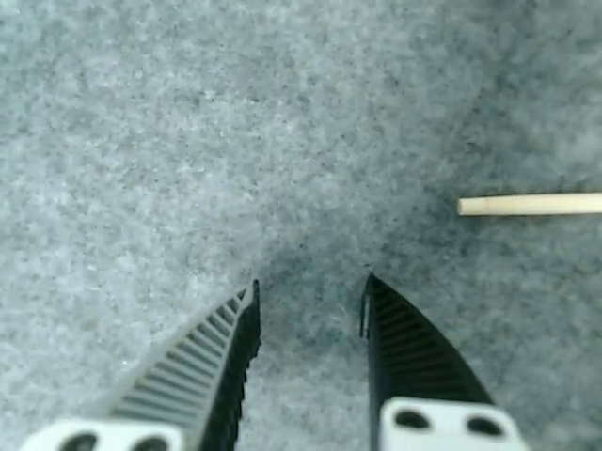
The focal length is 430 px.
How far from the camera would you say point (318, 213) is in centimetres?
14.7

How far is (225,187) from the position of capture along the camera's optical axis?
14.7cm

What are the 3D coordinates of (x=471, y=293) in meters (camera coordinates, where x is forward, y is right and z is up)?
(0.150, 0.063, -0.026)

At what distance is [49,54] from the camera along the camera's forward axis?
0.141 m

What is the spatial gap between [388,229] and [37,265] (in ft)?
0.422

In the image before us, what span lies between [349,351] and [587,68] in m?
0.122

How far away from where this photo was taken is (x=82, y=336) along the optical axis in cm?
16.5

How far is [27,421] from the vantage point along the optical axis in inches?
6.91

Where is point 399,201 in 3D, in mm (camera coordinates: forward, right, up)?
(144, 36, 6)

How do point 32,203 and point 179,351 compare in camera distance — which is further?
point 32,203

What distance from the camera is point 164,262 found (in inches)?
6.09

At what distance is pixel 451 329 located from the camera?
0.503 ft

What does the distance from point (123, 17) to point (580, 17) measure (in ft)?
0.462

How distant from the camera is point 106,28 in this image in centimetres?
13.8

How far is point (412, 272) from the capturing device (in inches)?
5.87

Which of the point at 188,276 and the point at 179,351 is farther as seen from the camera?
the point at 188,276

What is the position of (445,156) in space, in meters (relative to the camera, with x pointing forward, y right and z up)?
(0.140, 0.050, 0.021)

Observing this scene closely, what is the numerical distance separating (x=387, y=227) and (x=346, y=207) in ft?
0.051

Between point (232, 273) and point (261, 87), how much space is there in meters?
0.065

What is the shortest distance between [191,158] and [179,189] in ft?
0.039
